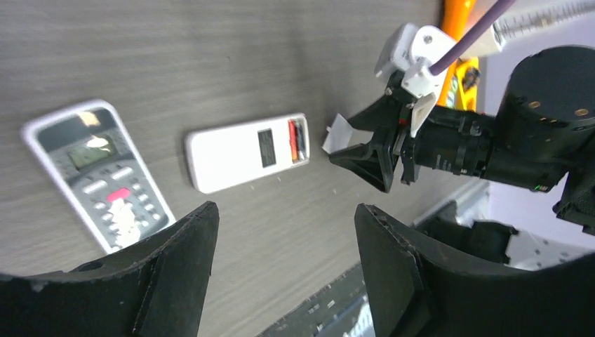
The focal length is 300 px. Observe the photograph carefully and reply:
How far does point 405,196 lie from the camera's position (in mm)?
518

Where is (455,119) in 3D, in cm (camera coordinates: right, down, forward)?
(14.0, -4.4, 26.7)

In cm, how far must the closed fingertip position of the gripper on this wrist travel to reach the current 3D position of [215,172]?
13.5

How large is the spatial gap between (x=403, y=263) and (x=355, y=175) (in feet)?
1.111

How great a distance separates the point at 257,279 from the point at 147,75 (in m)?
0.232

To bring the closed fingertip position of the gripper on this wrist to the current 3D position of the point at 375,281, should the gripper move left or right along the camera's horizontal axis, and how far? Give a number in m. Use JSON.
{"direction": "right", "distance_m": 0.033}

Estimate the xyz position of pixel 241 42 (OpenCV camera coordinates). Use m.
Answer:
(-0.052, -0.119, 0.282)

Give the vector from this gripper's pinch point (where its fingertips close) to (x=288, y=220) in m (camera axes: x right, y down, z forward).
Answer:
(-0.008, 0.042, 0.204)

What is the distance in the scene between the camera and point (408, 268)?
8.4 cm

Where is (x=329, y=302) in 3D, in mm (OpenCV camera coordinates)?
(45, 187, 424)

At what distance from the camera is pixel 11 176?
0.193m

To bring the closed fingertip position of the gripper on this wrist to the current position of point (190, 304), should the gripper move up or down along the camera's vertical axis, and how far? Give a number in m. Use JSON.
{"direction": "down", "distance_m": 0.028}

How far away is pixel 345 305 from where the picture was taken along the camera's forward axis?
45.1 centimetres

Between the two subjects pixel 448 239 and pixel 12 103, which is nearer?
pixel 12 103

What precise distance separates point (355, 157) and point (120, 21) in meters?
0.233

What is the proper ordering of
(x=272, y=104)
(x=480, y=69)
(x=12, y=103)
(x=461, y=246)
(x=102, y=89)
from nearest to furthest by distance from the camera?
(x=12, y=103) < (x=102, y=89) < (x=272, y=104) < (x=461, y=246) < (x=480, y=69)

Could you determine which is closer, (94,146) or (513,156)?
(94,146)

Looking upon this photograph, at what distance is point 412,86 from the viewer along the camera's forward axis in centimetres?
21.5

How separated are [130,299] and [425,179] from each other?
56.3cm

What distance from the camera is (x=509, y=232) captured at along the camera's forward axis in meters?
0.476

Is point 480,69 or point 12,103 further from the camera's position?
point 480,69

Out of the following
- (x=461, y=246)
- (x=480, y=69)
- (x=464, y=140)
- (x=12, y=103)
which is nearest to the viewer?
(x=12, y=103)

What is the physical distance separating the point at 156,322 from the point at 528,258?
0.529 m

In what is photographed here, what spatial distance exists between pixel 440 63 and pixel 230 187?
0.208m

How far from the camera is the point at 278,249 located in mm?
350

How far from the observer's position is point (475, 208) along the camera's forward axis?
74.7 centimetres

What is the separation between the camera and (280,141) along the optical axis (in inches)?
12.09
